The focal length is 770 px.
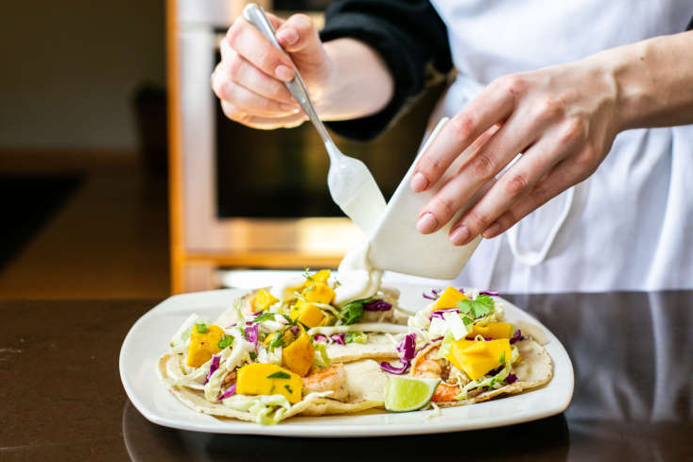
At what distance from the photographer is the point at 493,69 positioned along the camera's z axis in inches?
53.8

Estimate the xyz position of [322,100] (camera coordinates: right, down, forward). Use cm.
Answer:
(-4, -22, 128)

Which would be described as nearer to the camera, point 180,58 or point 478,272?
point 478,272

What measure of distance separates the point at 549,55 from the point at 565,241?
12.5 inches

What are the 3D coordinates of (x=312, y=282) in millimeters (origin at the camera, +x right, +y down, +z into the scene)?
(-41, 62, 936)

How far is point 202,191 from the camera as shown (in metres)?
2.35

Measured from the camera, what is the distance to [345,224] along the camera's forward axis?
2369mm

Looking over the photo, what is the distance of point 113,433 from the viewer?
2.32 feet

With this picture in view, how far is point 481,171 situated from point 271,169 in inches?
61.4

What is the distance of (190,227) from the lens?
7.78 feet

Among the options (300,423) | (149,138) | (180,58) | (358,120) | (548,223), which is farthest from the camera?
(149,138)

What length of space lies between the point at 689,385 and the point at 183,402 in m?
0.53

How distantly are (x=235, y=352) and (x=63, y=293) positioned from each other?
9.27 feet

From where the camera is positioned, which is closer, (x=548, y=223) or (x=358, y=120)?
(x=548, y=223)

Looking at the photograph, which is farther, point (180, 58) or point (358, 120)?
point (180, 58)

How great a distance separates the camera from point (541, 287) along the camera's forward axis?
1387 mm

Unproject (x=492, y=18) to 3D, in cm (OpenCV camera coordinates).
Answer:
(25, -37, 133)

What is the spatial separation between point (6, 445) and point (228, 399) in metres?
0.20

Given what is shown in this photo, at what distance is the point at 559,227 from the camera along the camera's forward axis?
1.19 meters

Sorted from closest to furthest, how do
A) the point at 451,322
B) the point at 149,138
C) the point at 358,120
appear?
the point at 451,322, the point at 358,120, the point at 149,138

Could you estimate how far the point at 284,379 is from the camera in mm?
718

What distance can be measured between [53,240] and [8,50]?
2.26 meters

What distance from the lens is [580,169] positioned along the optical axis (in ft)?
2.96
